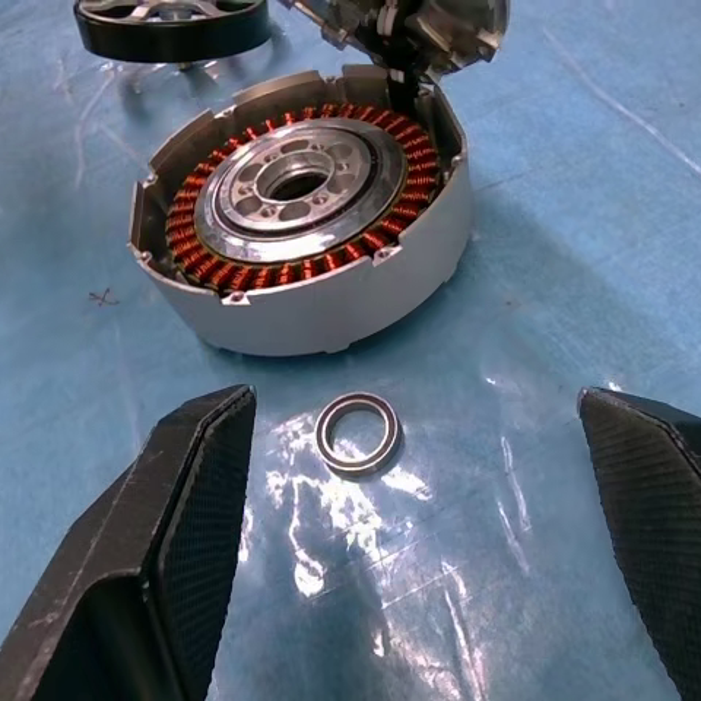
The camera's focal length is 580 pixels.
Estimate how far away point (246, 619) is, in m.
0.116
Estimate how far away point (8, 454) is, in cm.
15.4
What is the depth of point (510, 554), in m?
0.113
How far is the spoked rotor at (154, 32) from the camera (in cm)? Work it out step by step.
True size: about 7.6 cm
Endpoints: (79, 32), (269, 32)
Size in the image = 269 - 79 = 190 px
Depth = focal length * true size / size in the image = 580 * 7.6 / 190 = 23.2 cm
